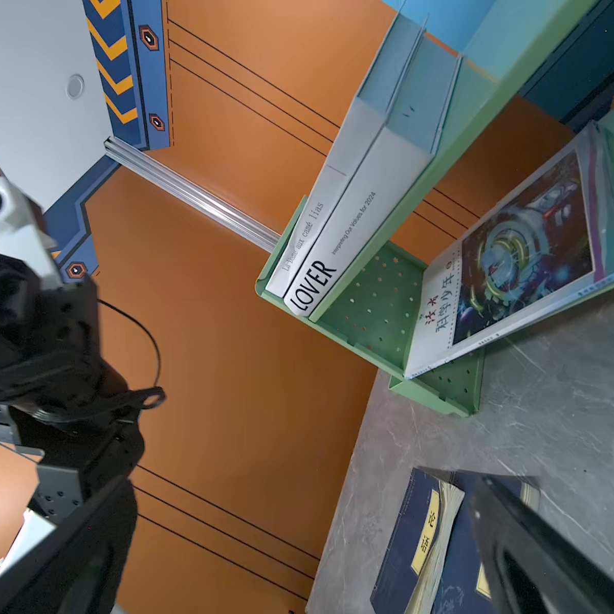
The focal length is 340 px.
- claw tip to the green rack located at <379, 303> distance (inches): 17.1
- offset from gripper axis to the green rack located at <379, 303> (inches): right by 4.4, down by 5.7
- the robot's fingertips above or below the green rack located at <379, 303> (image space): below
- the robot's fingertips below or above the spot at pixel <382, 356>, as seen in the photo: below
